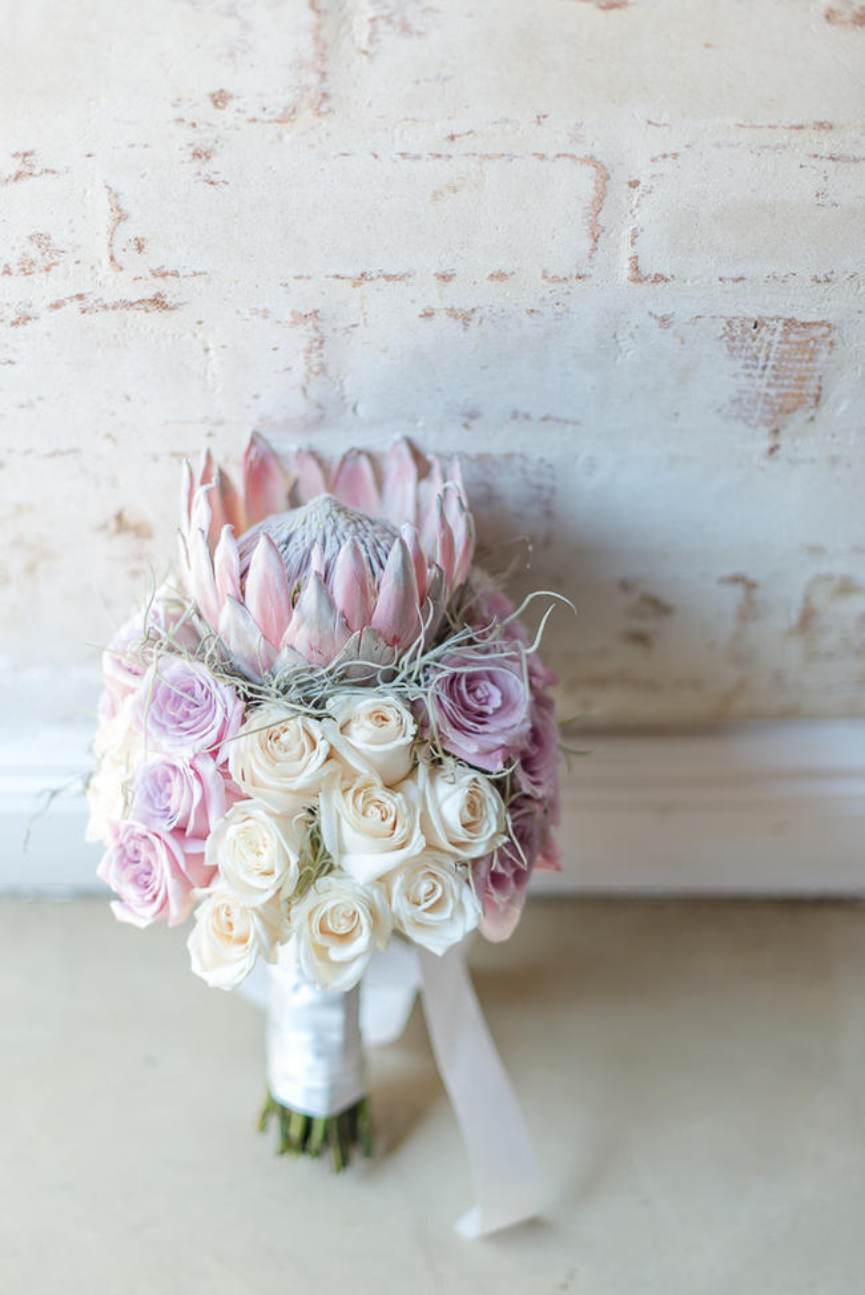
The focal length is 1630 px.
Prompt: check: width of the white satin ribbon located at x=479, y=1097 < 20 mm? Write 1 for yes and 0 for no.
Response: 0

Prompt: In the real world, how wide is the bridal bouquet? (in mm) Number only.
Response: 209

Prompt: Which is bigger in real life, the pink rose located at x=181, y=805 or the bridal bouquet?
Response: bridal bouquet

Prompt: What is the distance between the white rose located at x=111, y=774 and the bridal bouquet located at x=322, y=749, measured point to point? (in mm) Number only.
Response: 120

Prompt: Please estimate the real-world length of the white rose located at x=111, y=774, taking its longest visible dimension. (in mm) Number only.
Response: 68

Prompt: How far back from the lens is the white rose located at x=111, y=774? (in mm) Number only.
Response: 779

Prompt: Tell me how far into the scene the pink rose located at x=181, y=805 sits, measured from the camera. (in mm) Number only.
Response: 735

